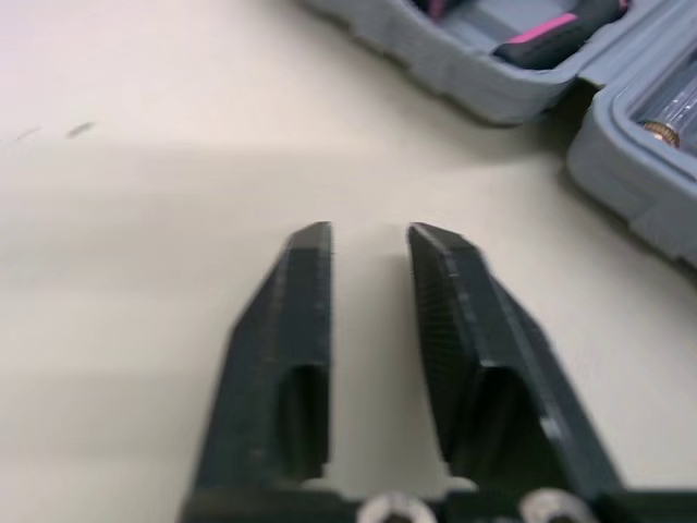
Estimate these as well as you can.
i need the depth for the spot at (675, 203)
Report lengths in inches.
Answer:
The depth is 3.9 inches.
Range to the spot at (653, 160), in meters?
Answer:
0.100 meters from the camera.
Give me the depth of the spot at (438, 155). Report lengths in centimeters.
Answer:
Depth: 12.7 centimeters.
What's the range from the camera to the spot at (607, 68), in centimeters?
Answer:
Roughly 11.8 centimeters from the viewpoint.
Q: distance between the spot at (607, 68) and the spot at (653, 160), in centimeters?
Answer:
Close to 3.5 centimeters.
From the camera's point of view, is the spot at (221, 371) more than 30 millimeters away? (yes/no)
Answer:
yes
